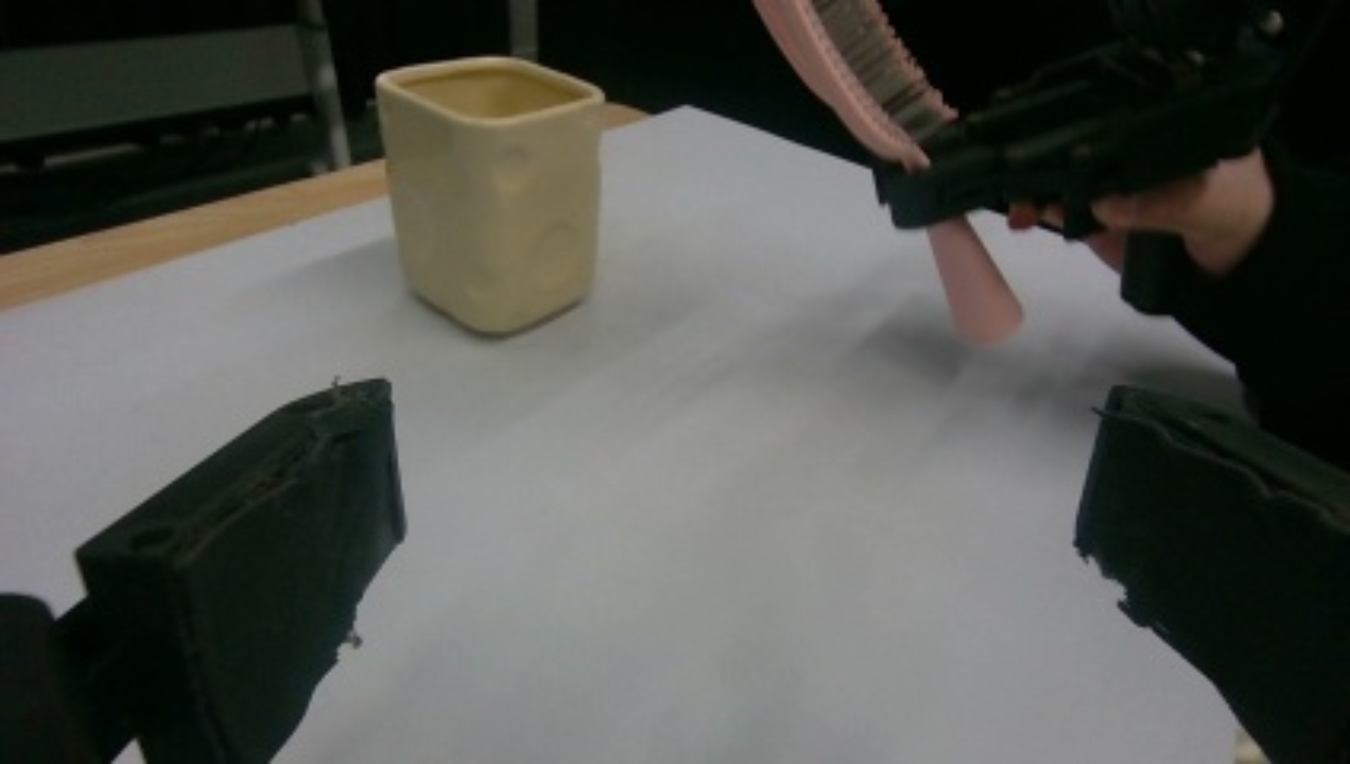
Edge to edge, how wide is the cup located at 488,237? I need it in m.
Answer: The cup located at 488,237: about 0.095 meters.
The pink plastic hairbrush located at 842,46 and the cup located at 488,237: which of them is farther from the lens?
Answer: The more distant is the cup.
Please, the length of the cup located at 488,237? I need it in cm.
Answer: Estimated 13.8 centimeters.
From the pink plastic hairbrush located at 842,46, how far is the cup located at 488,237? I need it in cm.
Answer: I get 16.3 centimeters.
